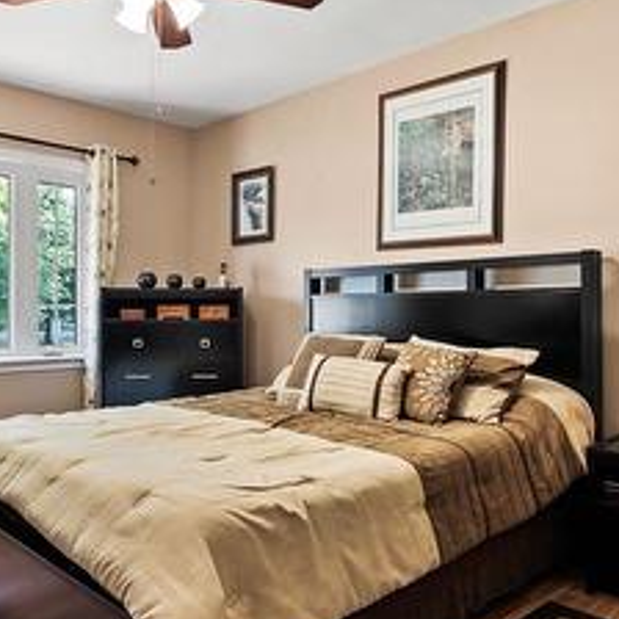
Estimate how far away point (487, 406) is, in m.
2.84
